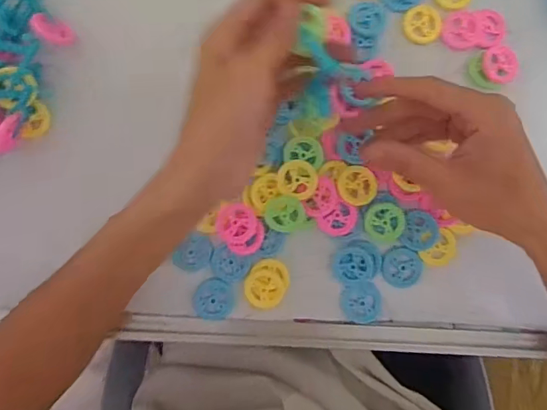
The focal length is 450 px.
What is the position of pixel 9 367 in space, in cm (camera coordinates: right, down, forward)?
(-16.0, 9.6, 29.2)

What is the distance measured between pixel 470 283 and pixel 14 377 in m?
0.342

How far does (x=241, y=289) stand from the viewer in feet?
1.142

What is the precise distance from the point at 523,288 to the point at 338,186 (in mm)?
181

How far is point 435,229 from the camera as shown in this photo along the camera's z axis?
339 mm

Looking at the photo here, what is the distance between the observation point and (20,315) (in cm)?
28.7

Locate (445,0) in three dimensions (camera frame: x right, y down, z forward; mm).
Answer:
(135, -160, 329)

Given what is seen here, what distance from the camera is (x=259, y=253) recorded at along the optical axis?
1.139ft

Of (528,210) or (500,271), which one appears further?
(500,271)

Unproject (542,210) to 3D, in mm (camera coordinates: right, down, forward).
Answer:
(156, 2, 261)

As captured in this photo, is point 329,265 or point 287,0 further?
point 329,265

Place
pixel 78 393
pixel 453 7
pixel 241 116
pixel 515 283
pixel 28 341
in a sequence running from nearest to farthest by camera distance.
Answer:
pixel 241 116
pixel 28 341
pixel 453 7
pixel 515 283
pixel 78 393

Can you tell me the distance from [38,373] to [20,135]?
0.529 feet

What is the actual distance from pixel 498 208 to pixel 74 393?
0.588m

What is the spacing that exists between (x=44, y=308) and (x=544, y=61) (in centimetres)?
40.4

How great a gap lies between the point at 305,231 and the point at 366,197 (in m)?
0.053

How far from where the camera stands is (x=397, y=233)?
34.3cm

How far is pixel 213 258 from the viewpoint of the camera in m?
0.348

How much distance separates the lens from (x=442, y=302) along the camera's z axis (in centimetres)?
40.1

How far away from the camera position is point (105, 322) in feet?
1.028

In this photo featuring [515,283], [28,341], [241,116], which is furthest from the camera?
[515,283]

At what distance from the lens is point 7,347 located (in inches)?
11.48
